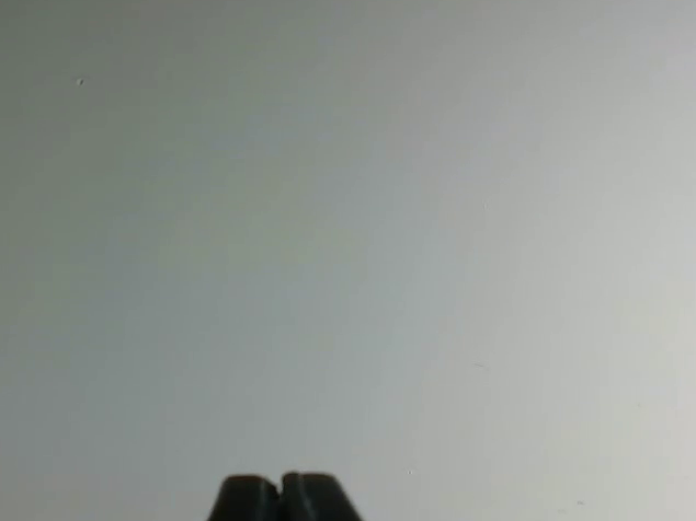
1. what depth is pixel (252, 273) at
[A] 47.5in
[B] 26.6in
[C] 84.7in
B
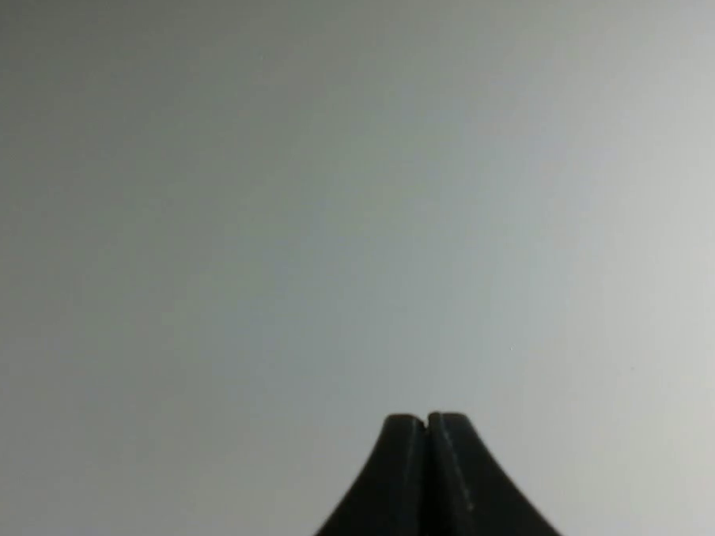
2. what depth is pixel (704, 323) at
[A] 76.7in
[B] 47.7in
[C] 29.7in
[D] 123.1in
C
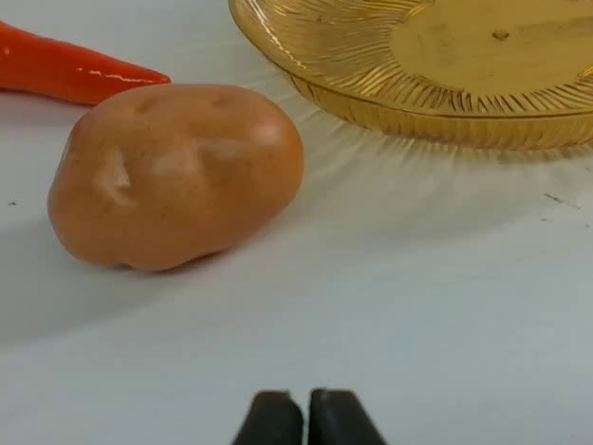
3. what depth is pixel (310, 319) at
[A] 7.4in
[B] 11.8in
B
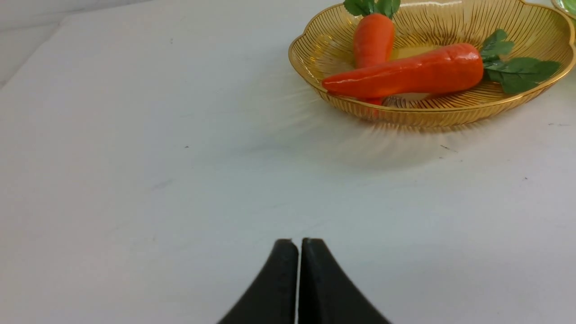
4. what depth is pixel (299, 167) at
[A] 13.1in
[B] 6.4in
A
